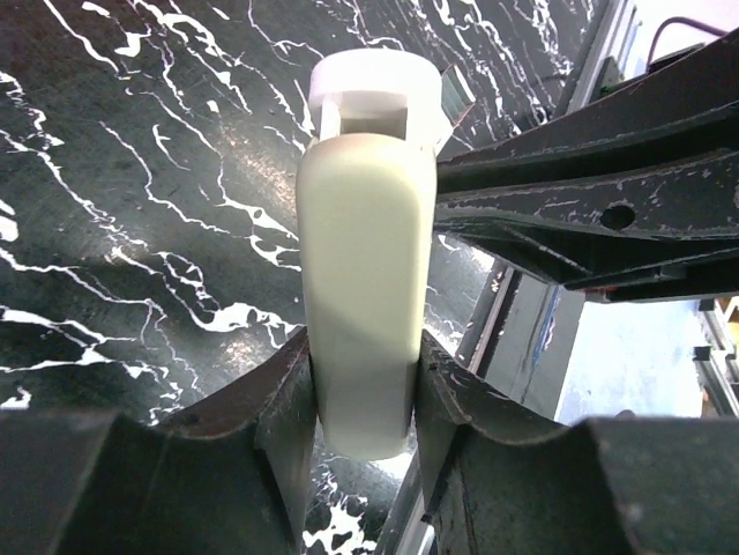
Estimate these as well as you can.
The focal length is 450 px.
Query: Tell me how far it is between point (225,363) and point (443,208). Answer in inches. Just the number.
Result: 6.1
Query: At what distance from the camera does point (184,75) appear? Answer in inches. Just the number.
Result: 9.8
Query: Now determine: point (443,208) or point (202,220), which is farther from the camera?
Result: point (202,220)
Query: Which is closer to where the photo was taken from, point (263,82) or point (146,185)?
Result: point (146,185)
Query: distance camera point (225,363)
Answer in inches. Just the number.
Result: 9.8
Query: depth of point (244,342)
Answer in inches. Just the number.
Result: 10.1
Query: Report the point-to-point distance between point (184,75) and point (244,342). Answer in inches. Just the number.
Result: 6.0
